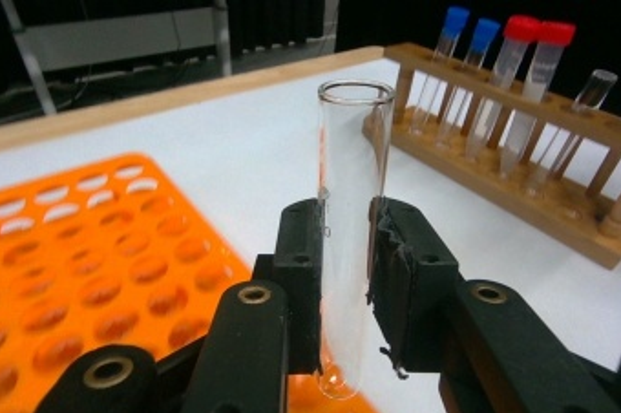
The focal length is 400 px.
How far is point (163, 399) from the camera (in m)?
0.063
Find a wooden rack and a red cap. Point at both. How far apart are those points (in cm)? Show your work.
Wooden rack: pixel (599, 223), depth ≈ 29.3 cm
Red cap: pixel (521, 30), depth ≈ 26.8 cm
Gap across the image ≈ 15.0 cm
Depth gap = 29.3 - 26.8 = 2.5 cm
Total distance = √(gap across the image² + depth gap²) = √(15.0² + 2.5²) = 15.2 cm
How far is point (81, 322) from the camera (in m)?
0.164
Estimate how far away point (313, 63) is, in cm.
62.2
